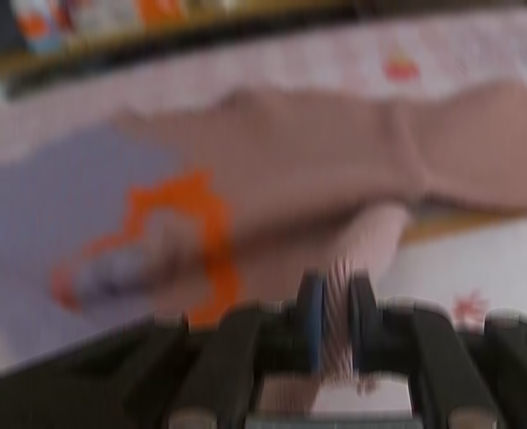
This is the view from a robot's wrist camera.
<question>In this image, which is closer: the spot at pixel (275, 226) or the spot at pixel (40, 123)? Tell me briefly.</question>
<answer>The spot at pixel (275, 226) is closer.</answer>
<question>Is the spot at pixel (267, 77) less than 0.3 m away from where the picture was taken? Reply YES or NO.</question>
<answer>NO</answer>
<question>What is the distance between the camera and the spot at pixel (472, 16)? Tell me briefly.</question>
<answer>Around 0.50 m.</answer>
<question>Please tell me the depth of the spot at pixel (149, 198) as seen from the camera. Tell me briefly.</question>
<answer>Depth: 0.39 m.</answer>
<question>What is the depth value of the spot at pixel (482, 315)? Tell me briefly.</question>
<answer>Roughly 0.27 m.</answer>
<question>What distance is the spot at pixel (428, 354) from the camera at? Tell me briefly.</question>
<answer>Somewhere near 0.08 m.</answer>
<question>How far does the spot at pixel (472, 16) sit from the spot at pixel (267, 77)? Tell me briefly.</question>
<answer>Roughly 0.26 m.</answer>
